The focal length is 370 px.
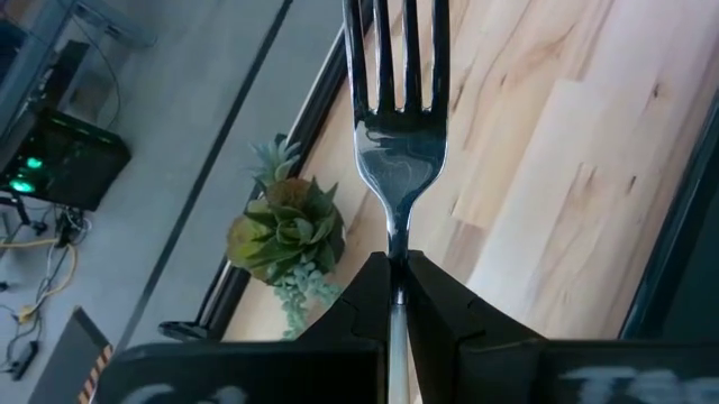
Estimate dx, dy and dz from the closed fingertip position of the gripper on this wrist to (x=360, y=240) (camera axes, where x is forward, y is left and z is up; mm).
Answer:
(260, 13, -16)

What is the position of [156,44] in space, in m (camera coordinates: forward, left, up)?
(2.513, 1.437, 1.128)

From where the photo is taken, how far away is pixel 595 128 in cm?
29.4

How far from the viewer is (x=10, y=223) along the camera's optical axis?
2547mm

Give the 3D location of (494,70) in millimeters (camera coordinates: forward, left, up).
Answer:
(350, -128, 132)

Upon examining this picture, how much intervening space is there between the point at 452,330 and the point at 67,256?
2.929 metres

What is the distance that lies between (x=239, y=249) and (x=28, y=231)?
3043 mm

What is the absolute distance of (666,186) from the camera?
0.859 feet

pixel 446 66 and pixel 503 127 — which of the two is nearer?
pixel 446 66

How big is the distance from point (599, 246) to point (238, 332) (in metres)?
0.365

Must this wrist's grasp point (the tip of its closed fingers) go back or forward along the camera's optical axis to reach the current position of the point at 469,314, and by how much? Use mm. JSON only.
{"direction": "back", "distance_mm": 42}

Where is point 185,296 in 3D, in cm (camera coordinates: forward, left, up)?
(171.2, 83.7, -43.0)

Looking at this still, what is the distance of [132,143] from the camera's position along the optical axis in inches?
90.79

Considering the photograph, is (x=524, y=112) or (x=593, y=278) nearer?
(x=593, y=278)

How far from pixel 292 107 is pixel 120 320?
4.734 ft

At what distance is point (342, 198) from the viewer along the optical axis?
39.3 cm

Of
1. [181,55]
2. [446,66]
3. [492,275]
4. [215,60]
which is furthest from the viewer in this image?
[181,55]

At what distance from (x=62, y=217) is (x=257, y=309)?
2.557 m

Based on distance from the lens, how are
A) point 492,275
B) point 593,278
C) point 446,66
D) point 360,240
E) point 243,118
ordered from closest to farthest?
1. point 446,66
2. point 593,278
3. point 492,275
4. point 360,240
5. point 243,118

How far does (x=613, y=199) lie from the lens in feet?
0.902

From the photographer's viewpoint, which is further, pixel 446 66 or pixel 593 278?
pixel 593 278

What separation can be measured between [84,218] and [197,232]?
1073mm

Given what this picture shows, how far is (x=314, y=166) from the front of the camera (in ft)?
1.390

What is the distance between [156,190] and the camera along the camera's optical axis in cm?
205.2

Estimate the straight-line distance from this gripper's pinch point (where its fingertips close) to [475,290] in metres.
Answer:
0.219

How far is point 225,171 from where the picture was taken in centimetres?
182.0

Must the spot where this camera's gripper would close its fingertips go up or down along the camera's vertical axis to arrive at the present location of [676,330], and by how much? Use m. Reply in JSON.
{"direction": "down", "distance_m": 0.063}
